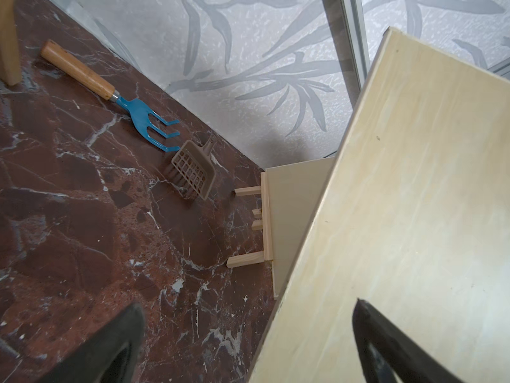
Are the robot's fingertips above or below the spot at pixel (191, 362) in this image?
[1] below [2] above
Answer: 2
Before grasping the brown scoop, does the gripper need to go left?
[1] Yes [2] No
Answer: 1
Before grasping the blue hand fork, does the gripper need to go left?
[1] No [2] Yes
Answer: 2
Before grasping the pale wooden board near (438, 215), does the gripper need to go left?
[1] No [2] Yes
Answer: 1
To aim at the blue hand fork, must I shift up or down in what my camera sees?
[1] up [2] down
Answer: 1
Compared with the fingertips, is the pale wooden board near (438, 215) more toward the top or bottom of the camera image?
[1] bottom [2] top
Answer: 2
